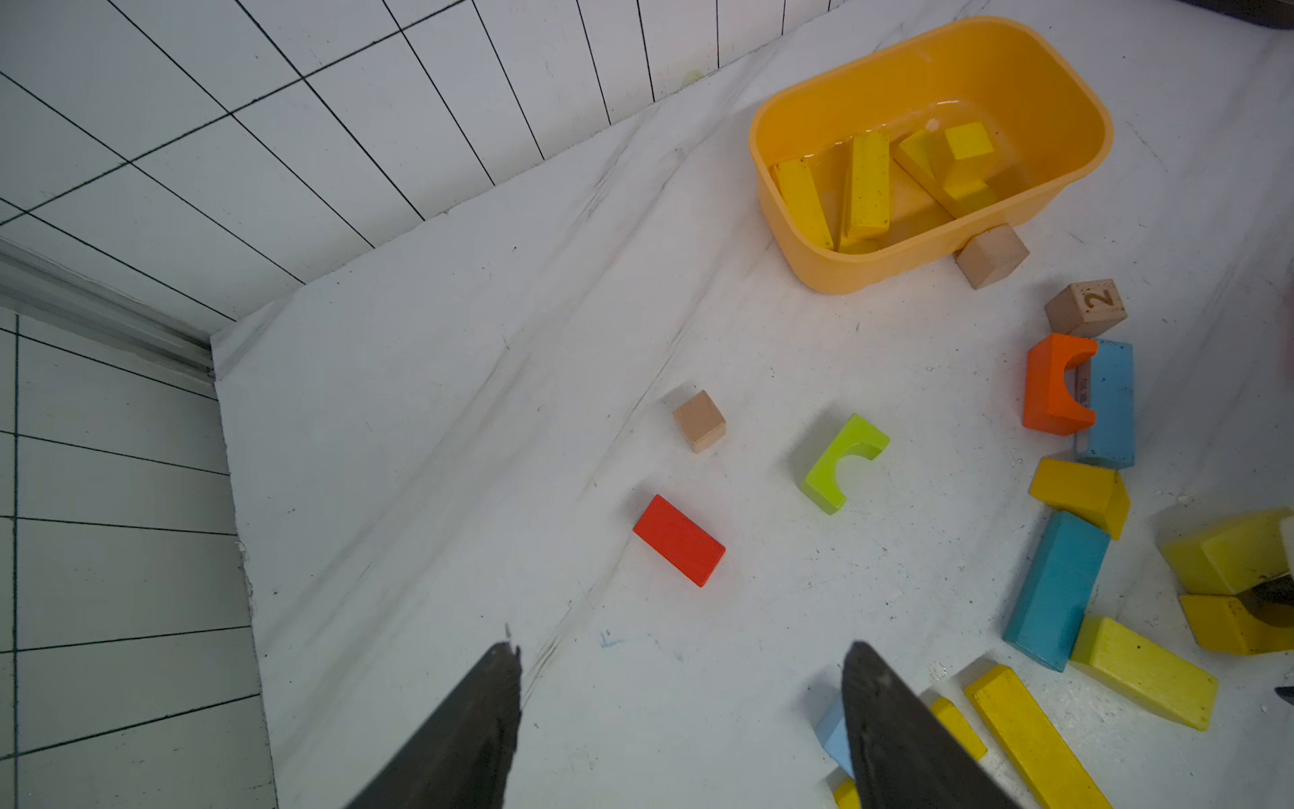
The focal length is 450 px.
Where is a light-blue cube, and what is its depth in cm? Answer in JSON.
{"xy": [1053, 599], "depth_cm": 28.5}
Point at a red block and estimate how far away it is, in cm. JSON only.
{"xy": [667, 529], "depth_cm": 30.7}
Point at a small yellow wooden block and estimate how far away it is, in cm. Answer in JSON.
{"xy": [1129, 664], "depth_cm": 25.9}
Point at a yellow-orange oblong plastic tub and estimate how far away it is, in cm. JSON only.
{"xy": [981, 69], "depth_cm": 39.2}
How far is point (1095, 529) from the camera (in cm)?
29.5
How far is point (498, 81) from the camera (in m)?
0.397
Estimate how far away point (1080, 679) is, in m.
0.283
